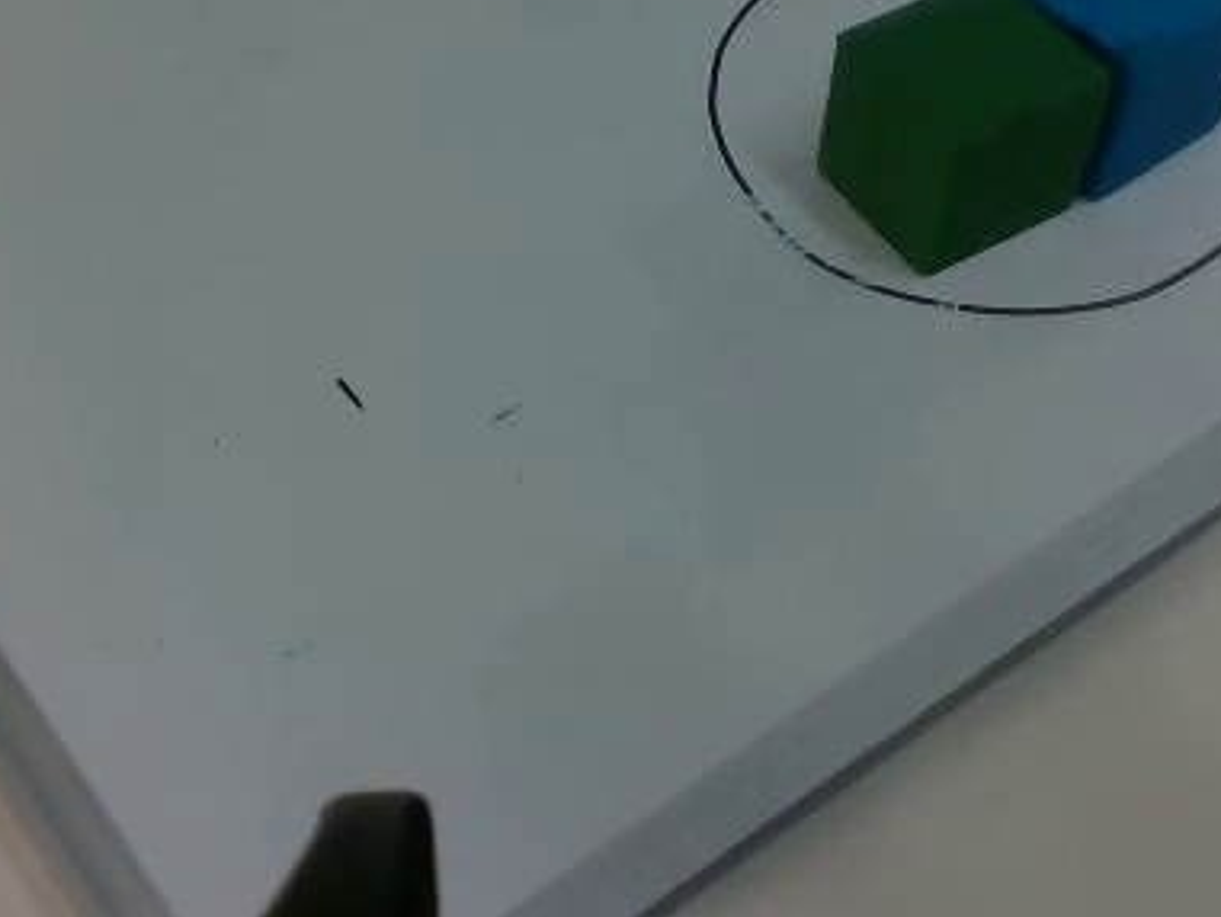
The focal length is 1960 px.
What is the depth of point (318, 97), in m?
0.58
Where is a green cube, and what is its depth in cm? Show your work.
Location: (966, 100)
Opposite edges: (834, 182), (1089, 54)
Size in pixels = √((1089 - 834)² + (182 - 54)²) = 285 px
True size ≈ 7.2 cm
Depth = focal length · true size / size in pixels = 1960 · 7.2 / 285 = 49.5 cm
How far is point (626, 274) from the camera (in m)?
0.53
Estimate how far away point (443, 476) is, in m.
0.48
